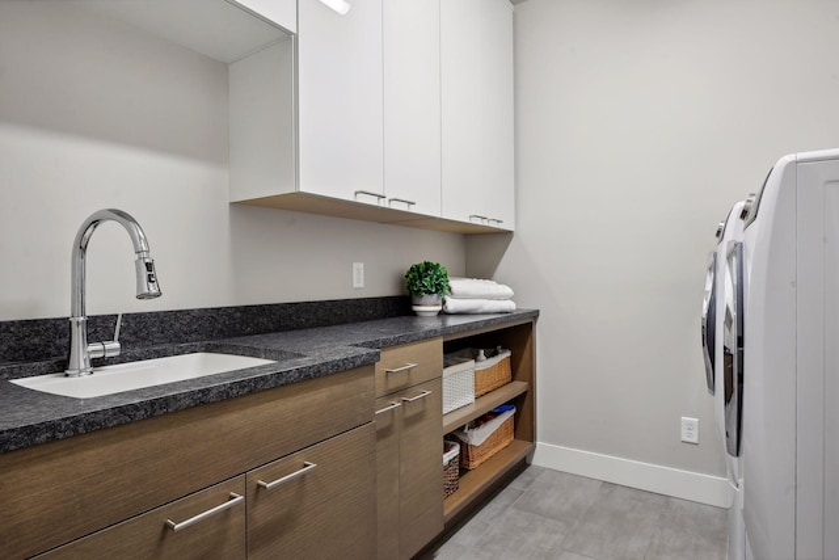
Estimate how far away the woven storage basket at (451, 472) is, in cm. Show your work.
Edge pixels: (447, 440), (447, 498)
Real span ≈ 24.2 cm
Span in pixels = 498 - 440 = 58 px
Focal length ≈ 480 px
Depth = focal length × real span / span in pixels = 480 × 24.2 / 58 = 200.3 cm
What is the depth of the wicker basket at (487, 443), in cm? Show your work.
Edge pixels: (461, 455), (514, 432)
Real span ≈ 28.6 cm
Span in pixels = √((514 - 461)² + (455 - 432)²) = 58 px
Depth = focal length × real span / span in pixels = 480 × 28.6 / 58 = 236.7 cm
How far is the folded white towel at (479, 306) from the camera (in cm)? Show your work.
Edge pixels: (442, 305), (515, 305)
Real span ≈ 35.9 cm
Span in pixels = 515 - 442 = 73 px
Depth = focal length × real span / span in pixels = 480 × 35.9 / 73 = 236.1 cm
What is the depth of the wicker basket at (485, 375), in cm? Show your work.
Edge pixels: (447, 355), (511, 355)
Real span ≈ 32.9 cm
Span in pixels = 511 - 447 = 64 px
Depth = focal length × real span / span in pixels = 480 × 32.9 / 64 = 246.8 cm
